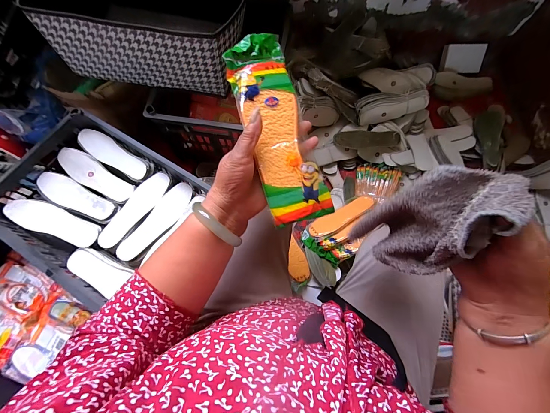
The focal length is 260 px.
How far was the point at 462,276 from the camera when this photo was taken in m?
0.246

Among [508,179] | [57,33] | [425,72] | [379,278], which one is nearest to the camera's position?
[508,179]

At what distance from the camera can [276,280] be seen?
433 mm

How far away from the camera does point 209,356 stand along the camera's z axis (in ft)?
0.706

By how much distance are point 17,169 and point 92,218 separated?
22.4 cm

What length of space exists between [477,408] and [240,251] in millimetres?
307

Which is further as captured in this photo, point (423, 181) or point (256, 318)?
point (256, 318)

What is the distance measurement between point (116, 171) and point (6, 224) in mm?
261

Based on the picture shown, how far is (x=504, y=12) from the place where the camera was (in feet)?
3.074

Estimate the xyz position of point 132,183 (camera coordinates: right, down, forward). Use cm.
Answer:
(-37.5, -6.1, 67.6)

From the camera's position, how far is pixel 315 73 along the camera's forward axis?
2.628 feet

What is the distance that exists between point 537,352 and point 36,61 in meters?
1.118

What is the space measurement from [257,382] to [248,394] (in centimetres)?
1.0

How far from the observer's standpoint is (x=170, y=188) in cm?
66.8

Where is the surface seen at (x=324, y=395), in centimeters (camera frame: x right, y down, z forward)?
(3.8, 14.5, 19.9)

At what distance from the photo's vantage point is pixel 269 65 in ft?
1.064

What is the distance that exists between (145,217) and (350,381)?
58.7 cm

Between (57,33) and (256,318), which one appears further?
(57,33)

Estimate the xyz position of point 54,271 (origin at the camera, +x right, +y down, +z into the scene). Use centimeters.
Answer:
(-47.5, 13.9, 55.5)

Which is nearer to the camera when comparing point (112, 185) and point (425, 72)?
point (112, 185)

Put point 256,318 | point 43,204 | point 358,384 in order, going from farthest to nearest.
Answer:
point 43,204 → point 256,318 → point 358,384

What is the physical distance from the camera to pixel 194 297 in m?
0.298

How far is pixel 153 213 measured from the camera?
2.100 ft
